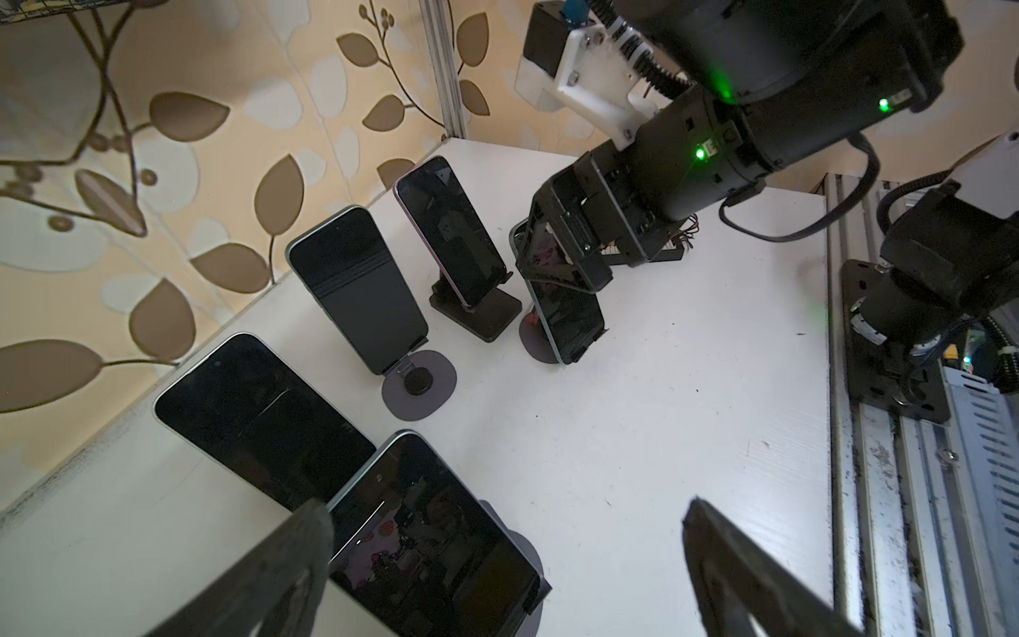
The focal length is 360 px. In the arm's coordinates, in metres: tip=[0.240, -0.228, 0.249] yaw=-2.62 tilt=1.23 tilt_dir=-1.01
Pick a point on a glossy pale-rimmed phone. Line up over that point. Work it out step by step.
Glossy pale-rimmed phone: at (430, 556)
Where the gripper would land: (546, 626)
Offset right in the image ≈ -0.057 m
Offset up in the image ≈ 0.019 m
Image right, in the arm's axes = (cos(yaw), sin(yaw)) = (cos(-2.62), sin(-2.62)) = (-0.867, -0.498)
Image up, in the arm's axes = (-sin(yaw), cos(yaw)) = (0.498, -0.867)
Move = offset right × image right + offset up × image up = -0.057 × (-0.867, -0.498) + 0.019 × (0.498, -0.867) = (0.059, 0.012) m
Target = tip + move = (0.240, -0.228) + (0.059, 0.012) = (0.299, -0.216) m
Distance to move = √(0.059² + 0.012²) = 0.060 m
Already lined up (within 0.02 m)? 0.060 ≥ 0.02, so no
